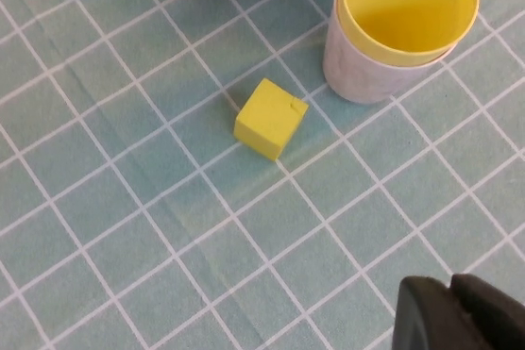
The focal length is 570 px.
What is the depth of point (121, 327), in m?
0.371
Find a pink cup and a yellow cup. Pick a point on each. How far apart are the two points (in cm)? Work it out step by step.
Pink cup: pixel (364, 81), depth ≈ 36.3 cm
Yellow cup: pixel (407, 2), depth ≈ 37.4 cm
Gap across the image ≈ 6.1 cm
Depth gap = 37.4 - 36.3 = 1.1 cm
Total distance = √(gap across the image² + depth gap²) = √(6.1² + 1.1²) = 6.2 cm
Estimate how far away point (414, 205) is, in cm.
39.9
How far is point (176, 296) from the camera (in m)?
0.377
